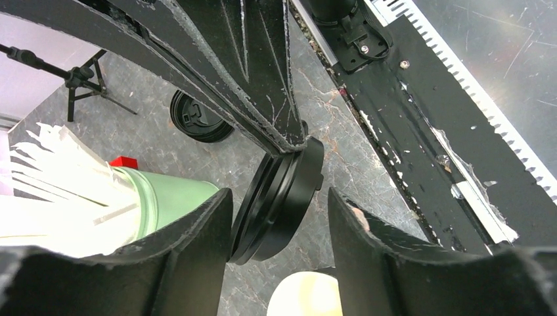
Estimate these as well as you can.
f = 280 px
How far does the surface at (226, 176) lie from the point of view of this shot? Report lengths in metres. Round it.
0.43 metres
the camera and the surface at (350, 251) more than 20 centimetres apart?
no
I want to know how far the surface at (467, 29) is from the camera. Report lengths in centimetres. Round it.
34 centimetres
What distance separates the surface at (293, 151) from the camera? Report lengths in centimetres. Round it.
12 centimetres
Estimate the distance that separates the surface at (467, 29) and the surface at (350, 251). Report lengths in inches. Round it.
14 inches
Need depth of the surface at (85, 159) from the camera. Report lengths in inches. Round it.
10 inches
